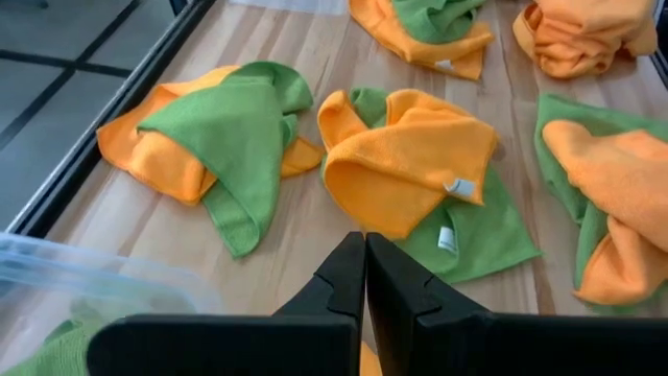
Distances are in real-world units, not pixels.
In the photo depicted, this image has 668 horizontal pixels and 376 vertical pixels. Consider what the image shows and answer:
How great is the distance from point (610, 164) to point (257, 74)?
40.2cm

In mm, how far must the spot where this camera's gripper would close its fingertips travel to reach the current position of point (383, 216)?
224

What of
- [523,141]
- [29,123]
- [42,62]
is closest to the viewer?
[523,141]

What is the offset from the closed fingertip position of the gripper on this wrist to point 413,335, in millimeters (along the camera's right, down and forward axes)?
(4, 7, -50)

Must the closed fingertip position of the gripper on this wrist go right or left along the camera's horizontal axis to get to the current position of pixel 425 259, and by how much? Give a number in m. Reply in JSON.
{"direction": "right", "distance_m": 0.076}

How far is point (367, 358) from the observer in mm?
275

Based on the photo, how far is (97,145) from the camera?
0.396m

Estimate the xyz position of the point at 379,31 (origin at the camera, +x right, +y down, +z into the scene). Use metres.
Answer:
(0.068, -0.250, 0.530)

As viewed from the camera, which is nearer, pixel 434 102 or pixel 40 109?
pixel 434 102

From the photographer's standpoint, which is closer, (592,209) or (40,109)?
(592,209)

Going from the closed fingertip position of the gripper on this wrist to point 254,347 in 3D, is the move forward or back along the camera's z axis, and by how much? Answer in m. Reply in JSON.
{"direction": "back", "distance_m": 0.075}

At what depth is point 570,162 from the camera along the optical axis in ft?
1.118

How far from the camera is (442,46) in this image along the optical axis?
1.601 feet

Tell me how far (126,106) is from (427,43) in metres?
0.419

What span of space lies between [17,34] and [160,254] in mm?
2570

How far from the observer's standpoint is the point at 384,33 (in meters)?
0.520

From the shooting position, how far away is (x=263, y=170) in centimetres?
36.8

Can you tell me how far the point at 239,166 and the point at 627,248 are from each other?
380mm

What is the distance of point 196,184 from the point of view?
0.358 meters

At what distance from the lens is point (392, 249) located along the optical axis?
8.9cm

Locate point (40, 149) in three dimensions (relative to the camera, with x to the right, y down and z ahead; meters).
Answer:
(-1.349, -0.186, 1.522)

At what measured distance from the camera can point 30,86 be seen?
175.1cm

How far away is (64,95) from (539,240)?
2.179 metres

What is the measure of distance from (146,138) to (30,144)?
1.675 meters

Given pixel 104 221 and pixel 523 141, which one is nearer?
pixel 104 221

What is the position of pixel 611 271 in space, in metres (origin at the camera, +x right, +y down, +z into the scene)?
(0.249, 0.073, 0.303)

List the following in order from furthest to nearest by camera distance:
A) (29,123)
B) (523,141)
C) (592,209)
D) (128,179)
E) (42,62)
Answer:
(42,62) → (29,123) → (523,141) → (128,179) → (592,209)
